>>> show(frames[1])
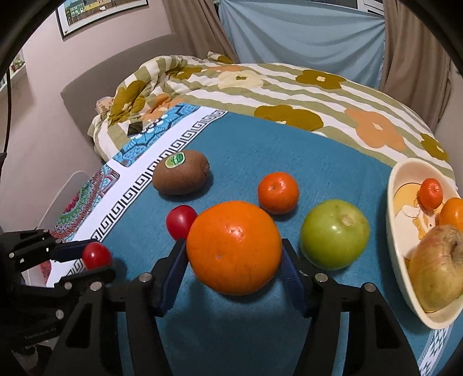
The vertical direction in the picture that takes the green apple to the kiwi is up.
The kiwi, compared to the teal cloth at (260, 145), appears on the left side in the image.
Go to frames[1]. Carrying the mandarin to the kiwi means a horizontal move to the left in the frame.
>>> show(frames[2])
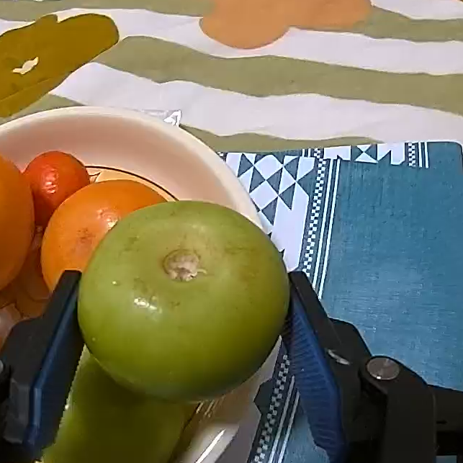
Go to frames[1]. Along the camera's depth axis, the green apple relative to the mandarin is closer.
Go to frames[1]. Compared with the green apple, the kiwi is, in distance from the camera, farther.
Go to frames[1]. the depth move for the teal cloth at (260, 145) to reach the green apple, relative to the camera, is closer
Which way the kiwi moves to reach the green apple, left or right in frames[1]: right.
